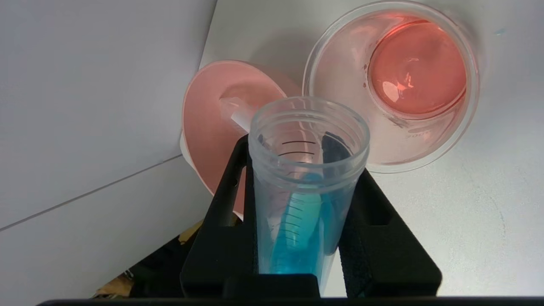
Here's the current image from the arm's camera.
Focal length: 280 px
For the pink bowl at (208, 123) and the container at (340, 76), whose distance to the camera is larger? pink bowl
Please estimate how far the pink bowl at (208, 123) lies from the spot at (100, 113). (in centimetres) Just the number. 11.0
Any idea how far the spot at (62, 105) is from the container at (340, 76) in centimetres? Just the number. 25.1
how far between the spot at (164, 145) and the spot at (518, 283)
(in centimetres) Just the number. 41.4
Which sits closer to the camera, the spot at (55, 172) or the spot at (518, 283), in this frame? spot at (518, 283)
